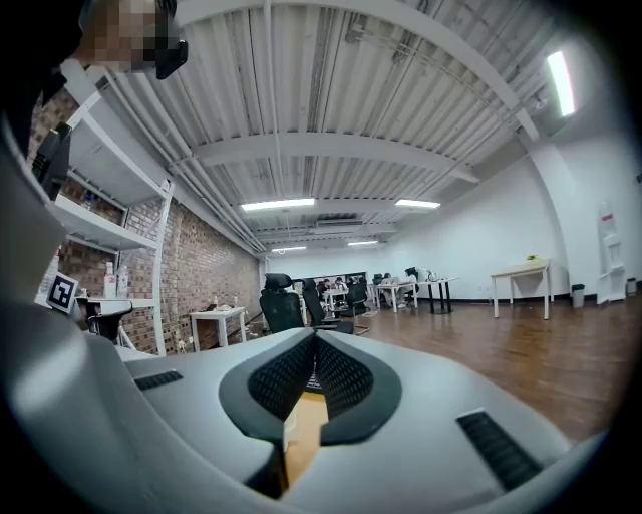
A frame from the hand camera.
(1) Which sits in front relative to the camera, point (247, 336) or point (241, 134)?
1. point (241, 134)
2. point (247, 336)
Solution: 1. point (241, 134)
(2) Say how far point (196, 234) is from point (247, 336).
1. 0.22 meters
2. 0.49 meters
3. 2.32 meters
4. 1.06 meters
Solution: 3. 2.32 meters
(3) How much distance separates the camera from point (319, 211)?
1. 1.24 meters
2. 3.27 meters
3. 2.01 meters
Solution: 2. 3.27 meters
